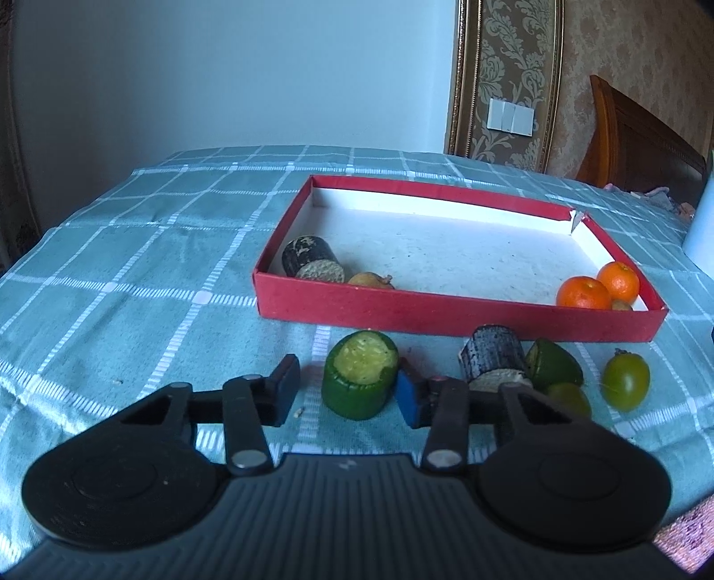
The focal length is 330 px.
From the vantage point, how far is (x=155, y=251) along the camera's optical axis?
0.859 ft

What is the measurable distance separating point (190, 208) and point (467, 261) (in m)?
0.291

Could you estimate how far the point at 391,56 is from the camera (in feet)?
2.286

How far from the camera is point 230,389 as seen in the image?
9.1 centimetres

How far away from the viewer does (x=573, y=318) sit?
173 mm

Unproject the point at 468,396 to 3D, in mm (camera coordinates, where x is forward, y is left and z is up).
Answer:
(88, -35, -33)

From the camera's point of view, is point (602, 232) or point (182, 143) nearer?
point (602, 232)

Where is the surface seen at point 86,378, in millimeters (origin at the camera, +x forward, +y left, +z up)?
(144, 152, -55)

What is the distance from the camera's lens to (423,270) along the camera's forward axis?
0.249m

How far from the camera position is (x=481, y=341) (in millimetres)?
151

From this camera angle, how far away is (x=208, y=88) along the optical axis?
65.3 centimetres

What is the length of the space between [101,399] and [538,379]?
22.8cm

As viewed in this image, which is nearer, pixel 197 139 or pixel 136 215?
pixel 136 215

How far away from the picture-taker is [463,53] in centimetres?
64.1

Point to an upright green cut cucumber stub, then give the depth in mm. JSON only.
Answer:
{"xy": [360, 379], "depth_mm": 136}

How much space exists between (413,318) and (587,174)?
118.9 cm

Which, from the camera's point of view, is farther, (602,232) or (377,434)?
(602,232)

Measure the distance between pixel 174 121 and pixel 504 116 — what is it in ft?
2.849

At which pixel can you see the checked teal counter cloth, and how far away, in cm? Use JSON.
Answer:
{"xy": [134, 277], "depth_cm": 22.9}

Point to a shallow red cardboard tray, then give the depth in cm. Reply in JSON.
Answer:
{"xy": [446, 312], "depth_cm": 17.8}
